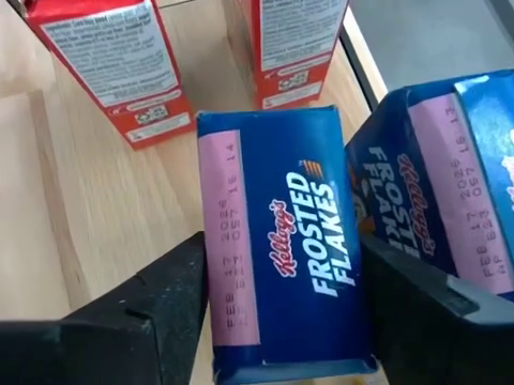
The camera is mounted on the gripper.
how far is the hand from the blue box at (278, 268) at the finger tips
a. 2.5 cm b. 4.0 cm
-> a
